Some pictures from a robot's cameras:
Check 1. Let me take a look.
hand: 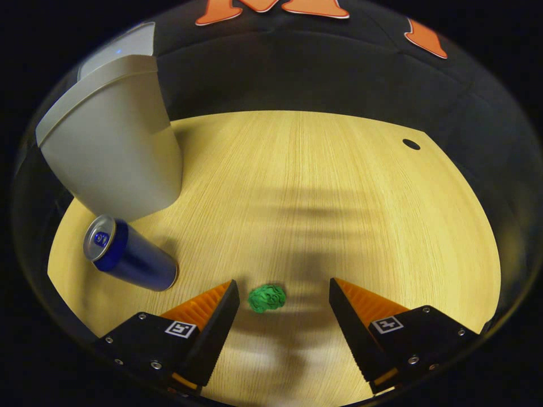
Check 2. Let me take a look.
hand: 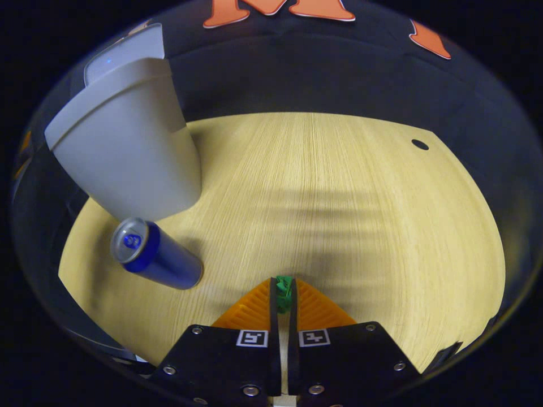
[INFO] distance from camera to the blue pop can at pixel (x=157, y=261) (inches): 4.4
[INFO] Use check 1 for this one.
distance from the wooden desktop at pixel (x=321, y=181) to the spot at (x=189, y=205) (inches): 8.2
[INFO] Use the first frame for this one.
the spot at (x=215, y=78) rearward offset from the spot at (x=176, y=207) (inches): 4.5
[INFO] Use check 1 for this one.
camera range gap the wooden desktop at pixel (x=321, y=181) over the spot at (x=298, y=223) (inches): 1.8
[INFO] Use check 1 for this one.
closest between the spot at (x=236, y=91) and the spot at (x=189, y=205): spot at (x=189, y=205)
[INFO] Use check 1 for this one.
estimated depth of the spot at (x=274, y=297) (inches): 6.1
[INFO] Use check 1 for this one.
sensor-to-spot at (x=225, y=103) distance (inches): 18.0
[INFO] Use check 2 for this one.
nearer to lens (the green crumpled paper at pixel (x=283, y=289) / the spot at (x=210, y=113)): green crumpled paper at pixel (x=283, y=289)
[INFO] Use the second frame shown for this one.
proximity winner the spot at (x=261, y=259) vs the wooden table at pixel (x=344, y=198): spot at (x=261, y=259)
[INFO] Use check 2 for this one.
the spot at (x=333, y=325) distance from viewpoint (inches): 2.9
